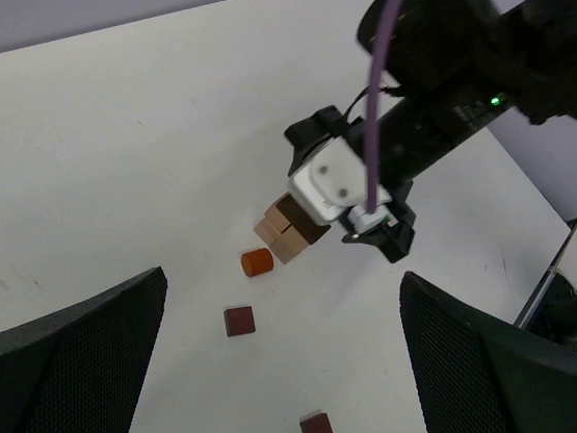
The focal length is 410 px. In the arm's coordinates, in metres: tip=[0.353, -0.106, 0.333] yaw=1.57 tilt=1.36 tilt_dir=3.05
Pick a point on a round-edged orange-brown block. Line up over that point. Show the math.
Round-edged orange-brown block: pixel (257, 262)
Spot straight below the gripper: (171, 373)
Gap right in the image ≈ 0.078 m
Gap up in the image ≈ 0.124 m
Image right, in the arm's axes = (cos(yaw), sin(yaw)) = (cos(1.57), sin(1.57)) = (0.001, 1.000)
Image up, in the arm's axes = (-sin(yaw), cos(yaw)) = (-1.000, 0.001)
Move = gap right · image right + gap up · image up = 0.078 · (0.001, 1.000) + 0.124 · (-1.000, 0.001) = (-0.124, 0.078) m
Target = tip + move = (0.353, -0.106) + (-0.124, 0.078) = (0.229, -0.028) m
Distance to move = √((-0.124)² + 0.078²) = 0.146 m
Already lined up (within 0.02 m)? 0.146 ≥ 0.02, so no
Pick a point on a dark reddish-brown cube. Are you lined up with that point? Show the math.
Dark reddish-brown cube: pixel (316, 429)
Spot straight below the gripper: (171, 373)
Gap right in the image ≈ 0.163 m
Gap up in the image ≈ -0.051 m
Image right, in the arm's axes = (cos(yaw), sin(yaw)) = (cos(1.57), sin(1.57)) = (0.001, 1.000)
Image up, in the arm's axes = (-sin(yaw), cos(yaw)) = (-1.000, 0.001)
Move = gap right · image right + gap up · image up = 0.163 · (0.001, 1.000) + (-0.051) · (-1.000, 0.001) = (0.051, 0.163) m
Target = tip + move = (0.353, -0.106) + (0.051, 0.163) = (0.404, 0.057) m
Distance to move = √(0.051² + 0.163²) = 0.171 m
Lined up (within 0.02 m)? 0.171 ≥ 0.02, so no
